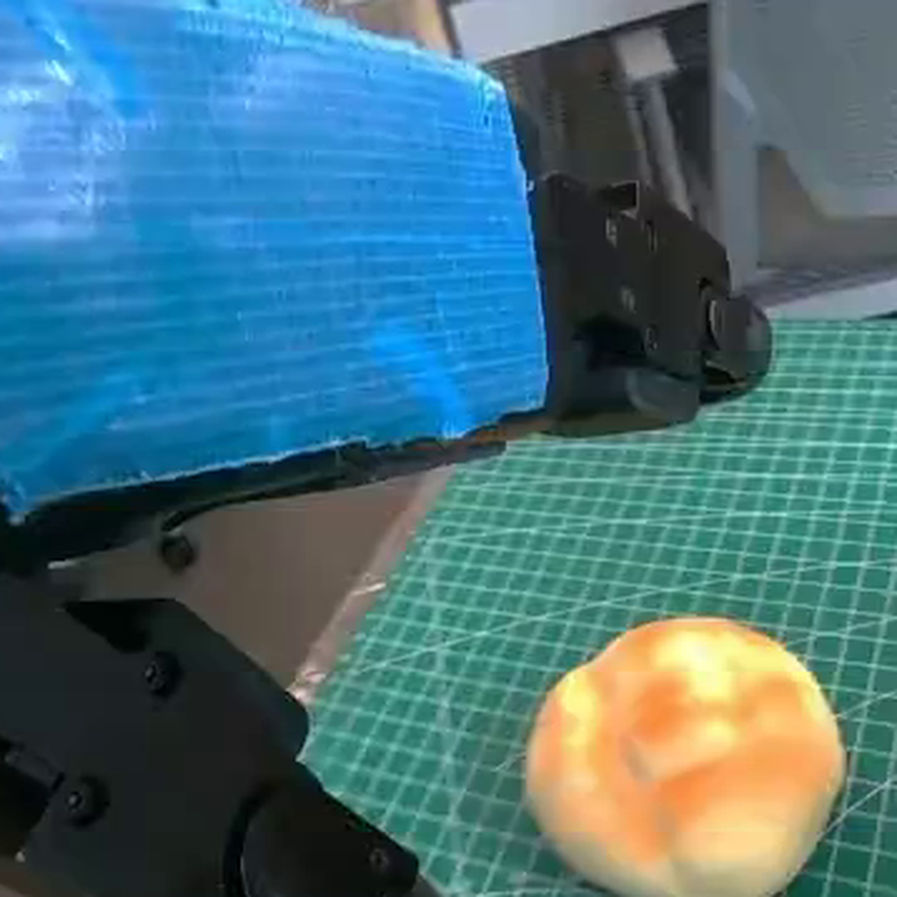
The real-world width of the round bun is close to 7 cm.
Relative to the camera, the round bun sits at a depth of 22 cm.
